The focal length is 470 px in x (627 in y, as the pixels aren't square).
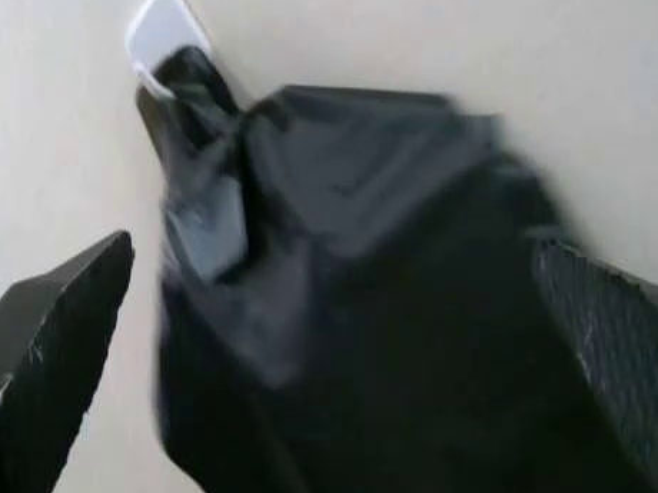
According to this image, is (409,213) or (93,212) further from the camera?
(93,212)

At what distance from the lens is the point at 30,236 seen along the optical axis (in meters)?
0.385

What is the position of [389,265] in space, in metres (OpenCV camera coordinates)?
(0.032, 0.007, 0.254)

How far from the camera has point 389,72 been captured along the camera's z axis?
26.1cm

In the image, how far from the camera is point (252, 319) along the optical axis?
0.894ft

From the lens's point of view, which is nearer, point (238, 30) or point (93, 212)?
point (238, 30)

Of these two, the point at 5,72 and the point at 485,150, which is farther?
the point at 5,72

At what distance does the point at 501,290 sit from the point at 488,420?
63 mm

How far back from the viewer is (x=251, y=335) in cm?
27.3

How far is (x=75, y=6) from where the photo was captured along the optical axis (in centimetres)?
29.9

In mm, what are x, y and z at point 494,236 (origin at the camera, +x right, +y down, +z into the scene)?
(85, -4, 250)

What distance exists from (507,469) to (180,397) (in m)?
0.214

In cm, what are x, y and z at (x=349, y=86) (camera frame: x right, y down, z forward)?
(1.1, -6.9, 26.9)

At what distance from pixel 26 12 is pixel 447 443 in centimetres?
36.4

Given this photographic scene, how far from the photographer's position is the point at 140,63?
11.85 inches

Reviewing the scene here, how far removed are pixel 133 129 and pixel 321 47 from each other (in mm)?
148

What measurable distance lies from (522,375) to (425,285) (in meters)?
0.066

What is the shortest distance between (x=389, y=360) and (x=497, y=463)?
8.2cm

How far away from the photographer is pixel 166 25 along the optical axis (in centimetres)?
28.5

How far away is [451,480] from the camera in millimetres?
297

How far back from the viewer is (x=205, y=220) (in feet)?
0.880
